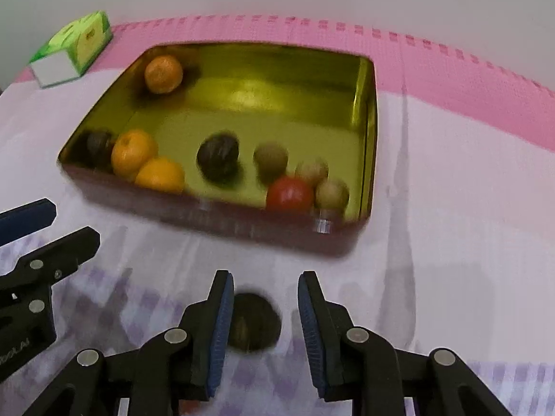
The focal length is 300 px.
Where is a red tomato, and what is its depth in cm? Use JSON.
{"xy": [289, 193], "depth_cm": 19.0}
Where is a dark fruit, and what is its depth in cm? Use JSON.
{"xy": [217, 154], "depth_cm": 21.5}
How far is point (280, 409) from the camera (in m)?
0.143
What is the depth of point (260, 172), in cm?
22.7
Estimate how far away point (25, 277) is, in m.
0.092
